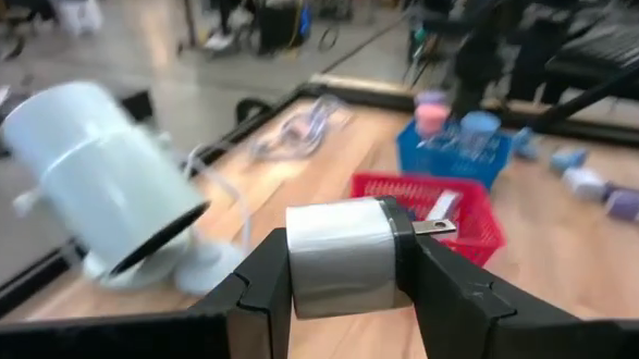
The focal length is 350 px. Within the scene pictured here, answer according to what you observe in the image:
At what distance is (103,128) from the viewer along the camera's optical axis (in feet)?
0.978

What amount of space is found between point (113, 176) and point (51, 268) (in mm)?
162

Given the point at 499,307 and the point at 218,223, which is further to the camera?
the point at 218,223

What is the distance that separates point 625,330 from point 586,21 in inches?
49.03

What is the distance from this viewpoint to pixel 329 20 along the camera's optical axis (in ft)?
17.212

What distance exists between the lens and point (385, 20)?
205.38 inches

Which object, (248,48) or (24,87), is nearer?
(24,87)

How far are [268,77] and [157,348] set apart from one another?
12.232 ft

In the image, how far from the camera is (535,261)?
1.239 feet

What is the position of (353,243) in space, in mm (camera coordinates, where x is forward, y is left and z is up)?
(92, -9, -17)

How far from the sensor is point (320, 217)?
10.0cm

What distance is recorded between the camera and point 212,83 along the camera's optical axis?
3452 millimetres

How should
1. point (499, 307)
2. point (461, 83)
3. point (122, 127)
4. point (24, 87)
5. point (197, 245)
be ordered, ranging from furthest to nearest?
point (24, 87) → point (461, 83) → point (197, 245) → point (122, 127) → point (499, 307)

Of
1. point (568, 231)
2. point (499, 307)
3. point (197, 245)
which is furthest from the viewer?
point (568, 231)

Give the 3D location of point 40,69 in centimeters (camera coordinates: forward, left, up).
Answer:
(369.1, 286.1, 113.6)

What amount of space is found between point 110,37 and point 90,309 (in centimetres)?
561.3

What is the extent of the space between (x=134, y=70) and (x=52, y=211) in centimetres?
406.2

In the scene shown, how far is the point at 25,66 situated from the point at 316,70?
9.900 ft

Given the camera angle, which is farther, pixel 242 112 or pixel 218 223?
pixel 242 112

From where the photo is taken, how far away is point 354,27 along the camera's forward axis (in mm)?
5192

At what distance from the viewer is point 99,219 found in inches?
11.30

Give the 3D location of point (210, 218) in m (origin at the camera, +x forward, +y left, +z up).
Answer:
(0.445, 0.136, -0.048)

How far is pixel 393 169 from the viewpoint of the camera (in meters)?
0.547
